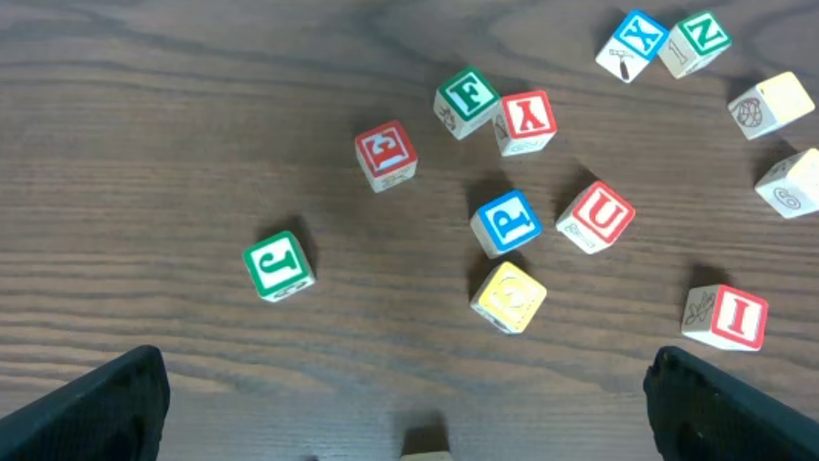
Determine if the end effector, advanced 10 inches along its pointing direction, would still be short of the green cube located at (274,259).

No.

In this wrist-cam shot, is the yellow-faced wooden cube located at (510,296) on the left or the right side of the fingers? Use a full sentence.

From the hand's current position, the yellow-faced wooden cube located at (510,296) is to the right.

Tell me the sideways offset of the green cube located at (274,259) relative to the end effector. Use a full sentence.

The TCP must translate sideways to align with the green cube located at (274,259), by 2.9 inches left.

